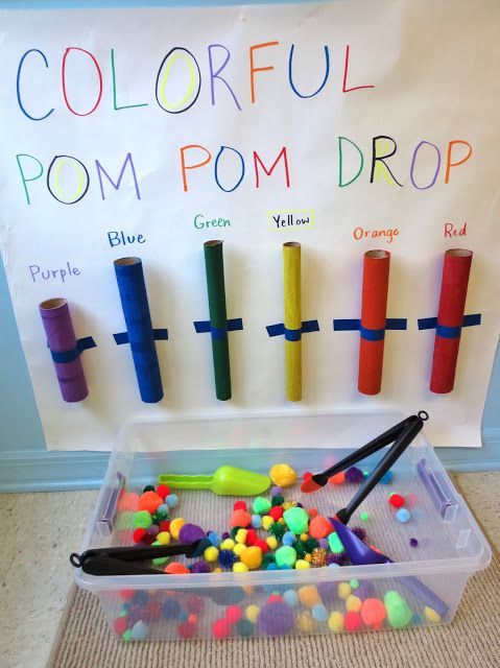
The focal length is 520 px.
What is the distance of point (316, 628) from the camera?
74cm

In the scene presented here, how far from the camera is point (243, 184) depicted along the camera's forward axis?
0.77 metres

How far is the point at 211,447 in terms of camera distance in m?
0.99

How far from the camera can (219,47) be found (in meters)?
0.69

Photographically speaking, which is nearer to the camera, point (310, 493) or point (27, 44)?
point (27, 44)

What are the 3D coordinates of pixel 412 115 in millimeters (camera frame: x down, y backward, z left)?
(-311, -737, -232)

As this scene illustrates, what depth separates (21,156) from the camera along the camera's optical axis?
0.75m

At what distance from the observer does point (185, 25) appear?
2.24 feet

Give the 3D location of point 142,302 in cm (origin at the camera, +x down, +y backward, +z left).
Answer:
(-5, -80, 17)

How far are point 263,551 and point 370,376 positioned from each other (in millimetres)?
338

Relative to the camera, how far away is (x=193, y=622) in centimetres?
73

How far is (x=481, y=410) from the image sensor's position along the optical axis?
96 centimetres

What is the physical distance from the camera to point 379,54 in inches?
27.5

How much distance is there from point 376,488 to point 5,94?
877mm

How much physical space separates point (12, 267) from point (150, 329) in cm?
24

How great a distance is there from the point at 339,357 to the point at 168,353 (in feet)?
0.98

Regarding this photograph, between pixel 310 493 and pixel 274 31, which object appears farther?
pixel 310 493

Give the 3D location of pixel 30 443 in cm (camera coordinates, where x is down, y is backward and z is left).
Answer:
(21, -98, 41)

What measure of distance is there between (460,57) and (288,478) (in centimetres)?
73

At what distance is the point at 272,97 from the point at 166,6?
0.18 meters

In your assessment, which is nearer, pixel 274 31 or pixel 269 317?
pixel 274 31
